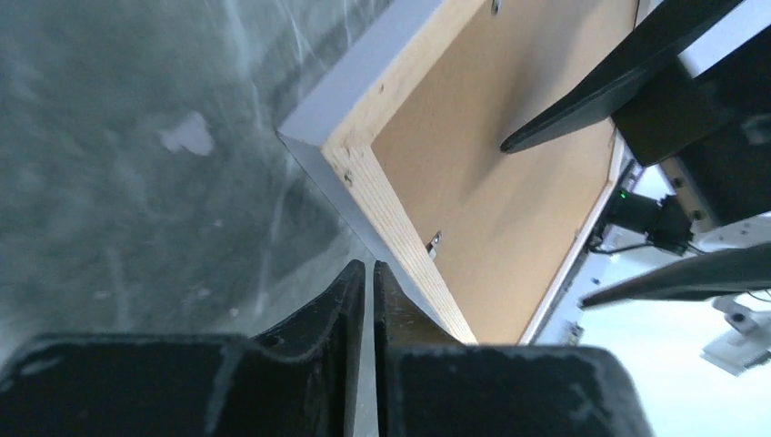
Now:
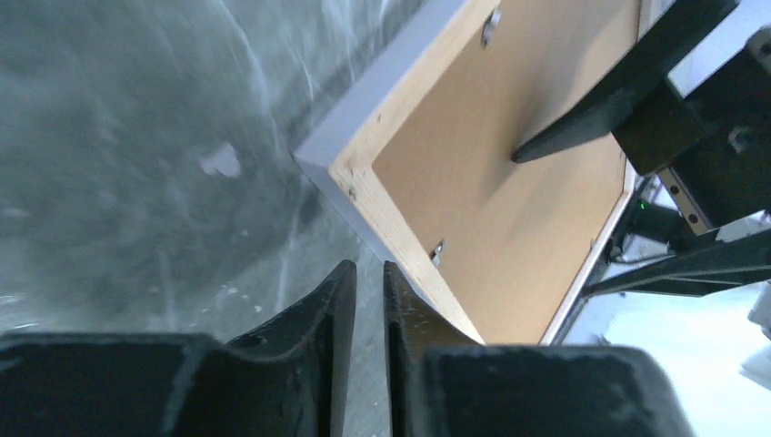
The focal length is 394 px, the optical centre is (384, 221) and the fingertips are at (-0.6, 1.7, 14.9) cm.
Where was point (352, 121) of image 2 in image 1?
[350, 91]
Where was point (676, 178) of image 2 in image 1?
[683, 170]
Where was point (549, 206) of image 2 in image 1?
[537, 199]
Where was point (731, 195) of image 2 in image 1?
[744, 190]
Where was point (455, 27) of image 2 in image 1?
out of view
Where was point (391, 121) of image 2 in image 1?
[394, 94]
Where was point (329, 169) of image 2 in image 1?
[322, 148]
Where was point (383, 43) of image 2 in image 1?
[385, 1]
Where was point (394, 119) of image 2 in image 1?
[398, 92]
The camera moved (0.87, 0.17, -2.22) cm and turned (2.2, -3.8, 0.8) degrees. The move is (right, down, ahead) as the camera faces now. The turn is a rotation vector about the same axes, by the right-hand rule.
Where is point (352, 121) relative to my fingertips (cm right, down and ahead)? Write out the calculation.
Same point in image 1: (350, 91)
Lens distortion: small
Corrected for the turn = (350, 91) rotated by (-2.2, 3.8, -0.8) degrees = (375, 108)
Shift in x = 375 − 352 = 23 px
Pixels from centre = 375 − 384 = -9 px
Depth = (focal length × move right − pixels from centre × move ahead) / shift = (394 × 0.87 − (-9) × (-2.22)) / 23 = (342.78 − 19.98) / 23 = 322.8 / 23 = 14.0 cm
Right of the camera = (x − centre x) × depth / focal length = (352 − 384) × 14.0 / 394 = -1.1 cm
Down from the camera = (y − centre y) × depth / focal length = (121 − 221) × 14.0 / 394 = -3.6 cm
From the fingertips = (right, down, depth) − fingertips = (-1.1, -3.6, 14.0) − (-0.6, 1.7, 14.9) = (-0.5, -5.3, -0.9) cm
Would closing now pinch that exact spot? no
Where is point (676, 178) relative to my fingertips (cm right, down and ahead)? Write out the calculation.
Same point in image 1: (683, 170)
Lens distortion: small
Corrected for the turn = (683, 170) rotated by (-2.2, 3.8, -0.8) degrees = (724, 178)
Shift in x = 724 − 676 = 48 px
Pixels from centre = 724 − 384 = 340 px
Depth = (focal length × move right − pixels from centre × move ahead) / shift = (394 × 0.87 − 340 × (-2.22)) / 48 = (342.78 − (-754.8)) / 48 = 1097.58 / 48 = 22.9 cm
Right of the camera ≈ 17.3 cm
Down from the camera ≈ -2.5 cm
From the fingertips = (right, down, depth) − fingertips = (17.3, -2.5, 22.9) − (-0.6, 1.7, 14.9) = (17.9, -4.2, 8.0) cm
Would closing now pinch that exact spot? no
